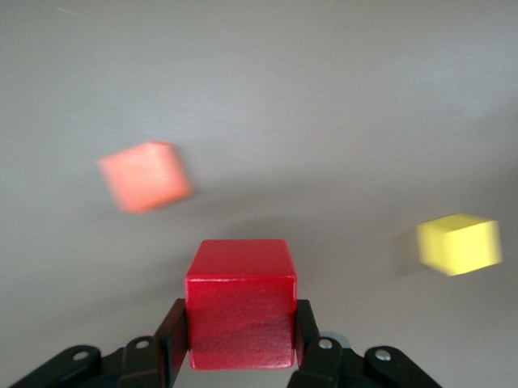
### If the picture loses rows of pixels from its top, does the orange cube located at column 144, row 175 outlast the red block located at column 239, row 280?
no

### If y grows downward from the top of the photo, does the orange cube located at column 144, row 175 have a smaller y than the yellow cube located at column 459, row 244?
yes

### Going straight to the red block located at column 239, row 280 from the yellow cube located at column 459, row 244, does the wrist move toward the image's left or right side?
left

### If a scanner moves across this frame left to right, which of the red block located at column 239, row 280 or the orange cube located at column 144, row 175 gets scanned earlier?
the orange cube

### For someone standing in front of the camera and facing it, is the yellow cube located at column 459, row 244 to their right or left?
left

